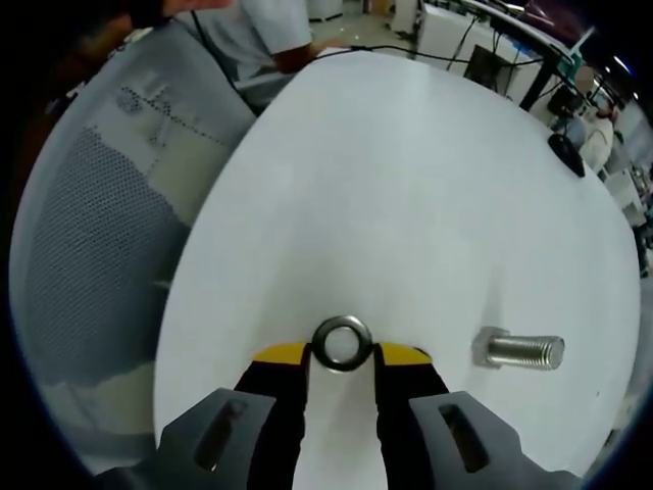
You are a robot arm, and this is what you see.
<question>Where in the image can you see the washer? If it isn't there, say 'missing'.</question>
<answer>(340,342)</answer>
